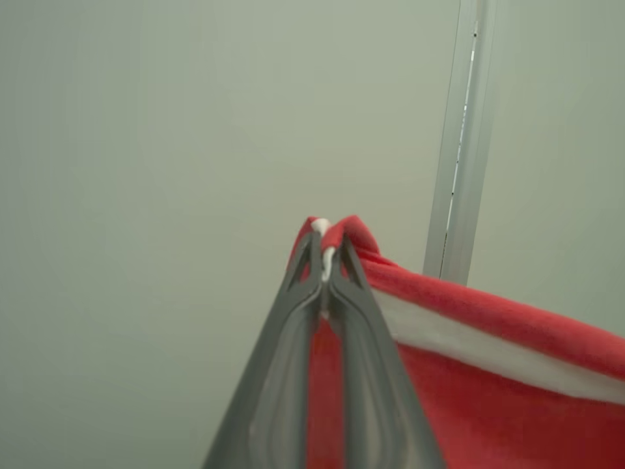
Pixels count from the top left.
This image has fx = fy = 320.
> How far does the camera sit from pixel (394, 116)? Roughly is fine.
44 centimeters
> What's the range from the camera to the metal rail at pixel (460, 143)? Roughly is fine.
46 centimeters
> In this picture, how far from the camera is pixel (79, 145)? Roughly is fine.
39 centimeters
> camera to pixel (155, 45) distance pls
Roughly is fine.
38 centimeters
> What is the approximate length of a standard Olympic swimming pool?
A standard Olympic swimming pool is 50 metres long.
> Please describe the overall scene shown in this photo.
A dark grey gripper extends from the bottom of the view and pinches a piece of soft red fabric with a white stripe. Behind it is a plain, pale grey-green surface. A light metallic strip runs nearly vertically down the upper right side.
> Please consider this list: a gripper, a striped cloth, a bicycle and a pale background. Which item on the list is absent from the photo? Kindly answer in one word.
Bicycle
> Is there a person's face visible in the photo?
No, there is no face visible in the photo.
